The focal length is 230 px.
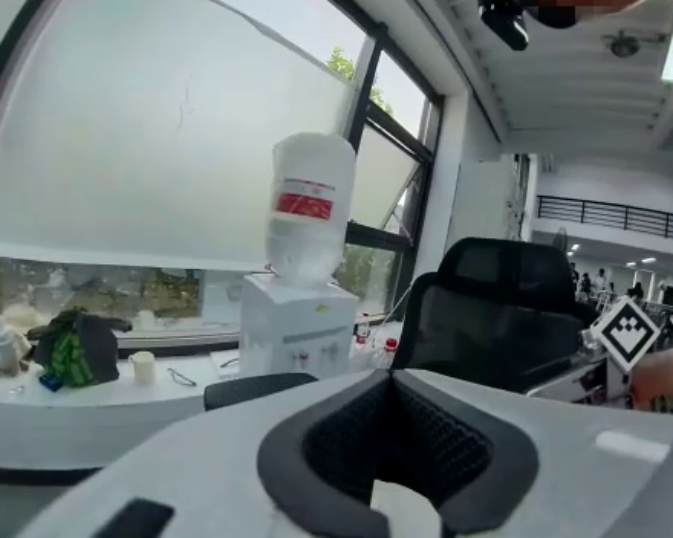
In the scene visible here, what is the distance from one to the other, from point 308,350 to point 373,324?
1.169 metres

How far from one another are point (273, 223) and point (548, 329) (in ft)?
2.604

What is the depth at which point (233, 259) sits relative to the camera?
45.14 inches

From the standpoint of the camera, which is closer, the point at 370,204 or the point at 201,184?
the point at 201,184

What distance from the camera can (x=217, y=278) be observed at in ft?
3.898

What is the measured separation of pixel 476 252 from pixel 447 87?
2007mm

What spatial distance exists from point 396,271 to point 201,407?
170.3 cm

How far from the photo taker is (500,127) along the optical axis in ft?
6.687

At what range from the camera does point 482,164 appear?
1469mm

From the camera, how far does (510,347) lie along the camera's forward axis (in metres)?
0.452

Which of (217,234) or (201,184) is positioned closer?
(201,184)

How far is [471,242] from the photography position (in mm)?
566

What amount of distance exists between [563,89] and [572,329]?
255.7 centimetres

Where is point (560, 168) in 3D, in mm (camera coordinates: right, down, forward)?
(6632, -3065, 4551)

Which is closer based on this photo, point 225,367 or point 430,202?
point 225,367

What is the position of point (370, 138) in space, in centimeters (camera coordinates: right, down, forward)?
(21.4, -92.7, 148.1)

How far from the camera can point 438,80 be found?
5.023ft

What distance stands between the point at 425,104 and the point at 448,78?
0.331 metres

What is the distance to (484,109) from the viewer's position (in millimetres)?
1781

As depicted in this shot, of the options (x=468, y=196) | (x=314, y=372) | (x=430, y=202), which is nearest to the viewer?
(x=314, y=372)

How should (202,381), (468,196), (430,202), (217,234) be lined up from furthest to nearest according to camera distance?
1. (430,202)
2. (468,196)
3. (217,234)
4. (202,381)

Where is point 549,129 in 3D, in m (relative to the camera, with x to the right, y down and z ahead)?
(2.507, -1.730, 1.758)

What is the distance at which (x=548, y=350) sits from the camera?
38.3cm
